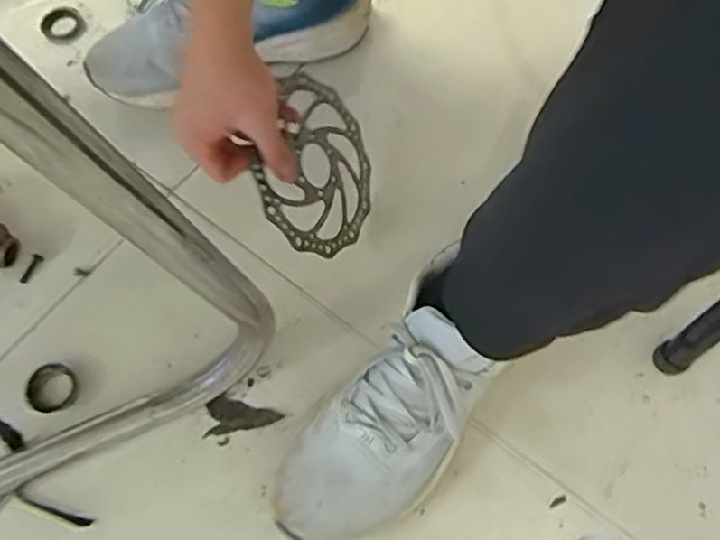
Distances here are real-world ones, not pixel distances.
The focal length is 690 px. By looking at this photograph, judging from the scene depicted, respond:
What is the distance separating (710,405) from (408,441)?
26.2 cm

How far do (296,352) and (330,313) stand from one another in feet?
0.145

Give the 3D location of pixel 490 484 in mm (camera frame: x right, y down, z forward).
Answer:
(102, 168, 534)

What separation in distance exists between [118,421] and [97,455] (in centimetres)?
3.7

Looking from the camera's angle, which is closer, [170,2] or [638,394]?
[638,394]

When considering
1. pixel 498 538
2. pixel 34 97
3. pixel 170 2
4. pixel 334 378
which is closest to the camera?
pixel 34 97

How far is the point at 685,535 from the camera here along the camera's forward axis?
50.6cm

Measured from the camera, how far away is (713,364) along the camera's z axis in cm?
55.8

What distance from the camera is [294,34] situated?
67.2cm

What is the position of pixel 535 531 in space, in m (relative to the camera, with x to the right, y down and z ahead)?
(0.134, 0.200, 0.521)

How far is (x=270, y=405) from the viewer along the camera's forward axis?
57.2 centimetres

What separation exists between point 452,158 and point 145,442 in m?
0.380

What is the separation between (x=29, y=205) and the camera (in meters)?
0.668

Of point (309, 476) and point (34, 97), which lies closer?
point (34, 97)

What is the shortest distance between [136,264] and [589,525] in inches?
17.26

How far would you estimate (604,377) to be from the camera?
0.552m

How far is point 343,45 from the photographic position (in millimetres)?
696

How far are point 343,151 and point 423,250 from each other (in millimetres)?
115

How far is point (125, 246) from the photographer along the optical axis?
2.086 ft

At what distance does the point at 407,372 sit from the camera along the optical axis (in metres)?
0.467

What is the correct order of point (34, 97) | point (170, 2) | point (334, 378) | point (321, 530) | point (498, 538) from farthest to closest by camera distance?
point (170, 2)
point (334, 378)
point (498, 538)
point (321, 530)
point (34, 97)

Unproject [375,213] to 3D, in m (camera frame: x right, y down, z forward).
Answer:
(0.015, -0.053, 0.645)
